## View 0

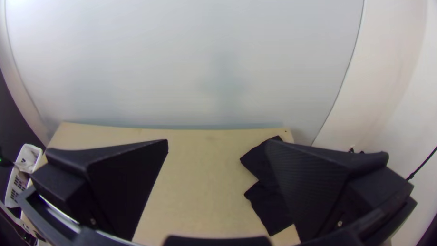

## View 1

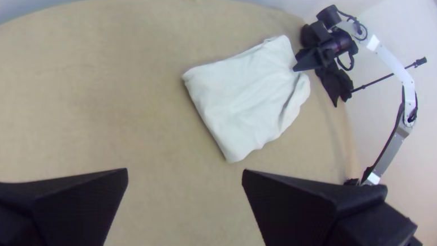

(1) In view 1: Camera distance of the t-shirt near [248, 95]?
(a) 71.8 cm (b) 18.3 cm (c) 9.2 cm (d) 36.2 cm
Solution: d
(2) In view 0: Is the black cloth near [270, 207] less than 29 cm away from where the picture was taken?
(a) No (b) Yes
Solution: a
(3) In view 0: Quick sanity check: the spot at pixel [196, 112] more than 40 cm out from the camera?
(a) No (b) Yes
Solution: b
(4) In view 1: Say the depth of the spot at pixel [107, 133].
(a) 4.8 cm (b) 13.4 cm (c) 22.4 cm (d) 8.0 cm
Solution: c
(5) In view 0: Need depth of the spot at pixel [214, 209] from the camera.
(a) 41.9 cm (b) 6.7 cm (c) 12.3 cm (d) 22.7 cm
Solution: a
